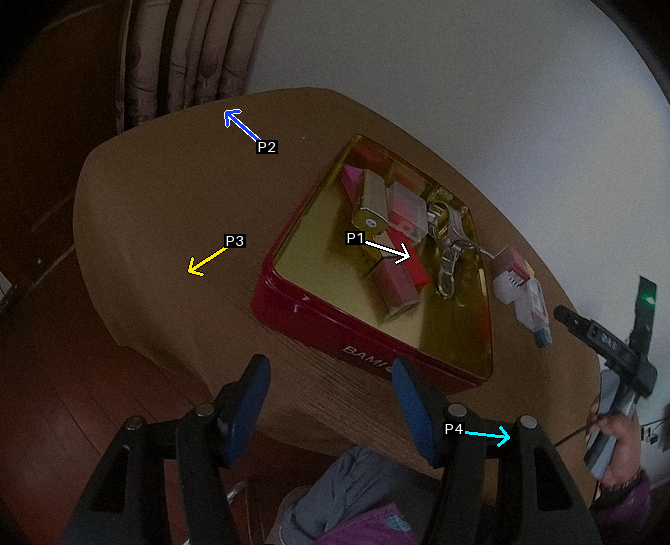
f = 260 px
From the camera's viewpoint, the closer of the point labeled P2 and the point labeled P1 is the point labeled P1.
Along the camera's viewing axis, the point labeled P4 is 0.062 m out.
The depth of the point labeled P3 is 0.197 m.
